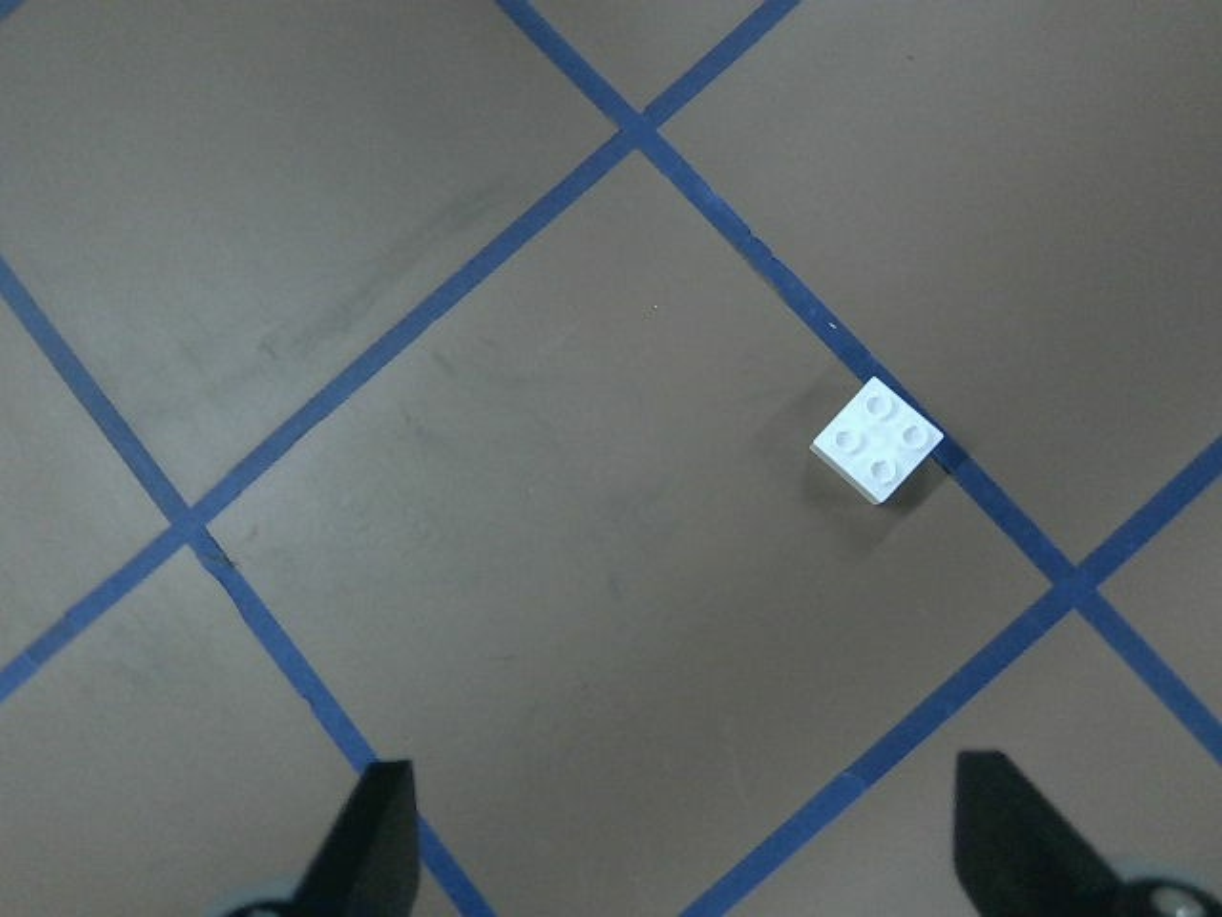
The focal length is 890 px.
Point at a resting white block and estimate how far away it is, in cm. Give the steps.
Pixel: (875, 440)
Endpoints: (844, 476), (908, 406)
Span in the image = √((908 − 844)² + (476 − 406)²) = 95 px
True span ≈ 3.3 cm
Depth = focal length × true span / span in the image = 890 × 3.3 / 95 = 30.9 cm
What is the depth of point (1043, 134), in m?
0.333
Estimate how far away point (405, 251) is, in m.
0.357
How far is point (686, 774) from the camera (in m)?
0.321
